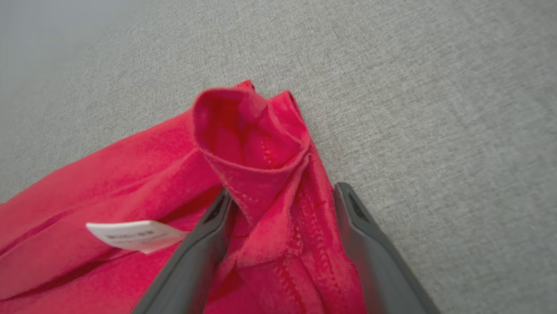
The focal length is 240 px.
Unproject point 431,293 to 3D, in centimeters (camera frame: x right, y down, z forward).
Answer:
(4.9, 4.4, 7.5)

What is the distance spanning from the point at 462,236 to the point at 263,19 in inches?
5.97

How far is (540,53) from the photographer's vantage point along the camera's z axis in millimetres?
84

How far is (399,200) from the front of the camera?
0.288 feet

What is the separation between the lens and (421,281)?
7.7 centimetres

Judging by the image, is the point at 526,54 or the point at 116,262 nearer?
the point at 526,54

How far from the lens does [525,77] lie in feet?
0.275

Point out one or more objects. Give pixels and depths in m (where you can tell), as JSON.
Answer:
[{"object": "garment", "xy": [249, 141], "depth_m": 0.104}, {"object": "white tag", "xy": [135, 235]}]

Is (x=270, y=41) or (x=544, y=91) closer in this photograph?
(x=544, y=91)

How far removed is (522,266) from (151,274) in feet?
0.431

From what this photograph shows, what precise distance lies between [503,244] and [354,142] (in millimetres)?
58

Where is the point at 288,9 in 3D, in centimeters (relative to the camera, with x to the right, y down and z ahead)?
(0.6, -9.1, 14.5)

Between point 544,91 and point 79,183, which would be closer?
point 544,91

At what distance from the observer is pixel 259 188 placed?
3.42 inches

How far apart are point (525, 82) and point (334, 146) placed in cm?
7.4

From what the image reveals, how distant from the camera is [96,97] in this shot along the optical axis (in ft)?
0.617

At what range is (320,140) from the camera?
105 mm

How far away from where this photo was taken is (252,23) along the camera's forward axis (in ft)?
0.498
